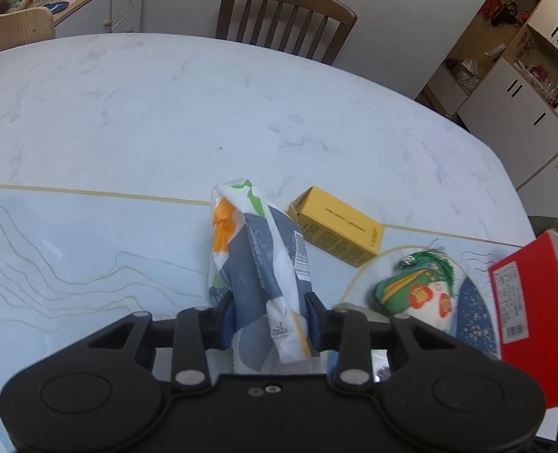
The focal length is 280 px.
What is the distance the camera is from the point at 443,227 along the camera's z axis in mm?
300

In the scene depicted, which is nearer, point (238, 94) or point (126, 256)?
point (126, 256)

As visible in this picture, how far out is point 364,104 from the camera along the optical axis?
37.5 cm

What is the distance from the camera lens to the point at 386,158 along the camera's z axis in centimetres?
32.3

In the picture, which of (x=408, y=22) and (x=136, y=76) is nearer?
(x=136, y=76)

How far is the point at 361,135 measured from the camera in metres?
0.33

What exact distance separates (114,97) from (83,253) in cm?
18.5

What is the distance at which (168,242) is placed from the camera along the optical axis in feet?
0.64

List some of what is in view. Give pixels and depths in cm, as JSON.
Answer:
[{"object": "white-grey-orange snack packet", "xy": [259, 261], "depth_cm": 12.4}]

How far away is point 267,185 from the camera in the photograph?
0.25m

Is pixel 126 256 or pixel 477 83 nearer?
pixel 126 256

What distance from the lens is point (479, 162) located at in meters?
0.44

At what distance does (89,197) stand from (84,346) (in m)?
0.17

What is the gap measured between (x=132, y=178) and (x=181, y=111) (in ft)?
0.32

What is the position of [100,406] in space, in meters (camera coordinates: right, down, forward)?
(-0.039, 0.039, 0.042)

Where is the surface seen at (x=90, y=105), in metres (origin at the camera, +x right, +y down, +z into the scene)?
(-0.204, -0.134, 0.232)

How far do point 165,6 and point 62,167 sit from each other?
0.94 metres

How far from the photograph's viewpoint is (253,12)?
735 millimetres
